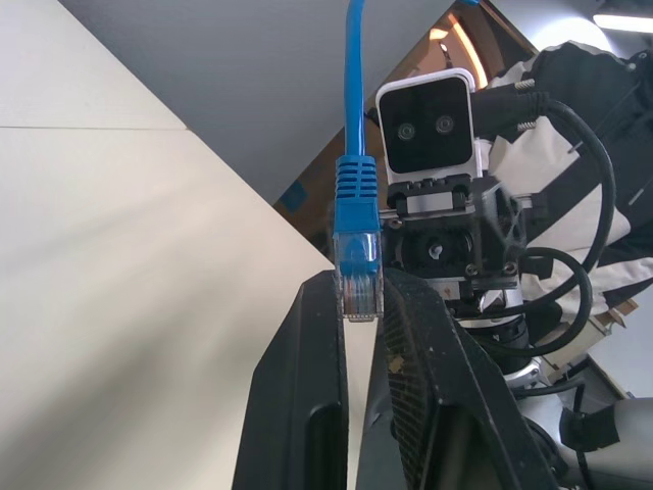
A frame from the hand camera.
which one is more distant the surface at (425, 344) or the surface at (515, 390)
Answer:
I think the surface at (515, 390).
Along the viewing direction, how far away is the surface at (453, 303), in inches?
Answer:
6.9 inches, roughly.
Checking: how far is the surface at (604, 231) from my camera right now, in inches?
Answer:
Maybe 7.8 inches.
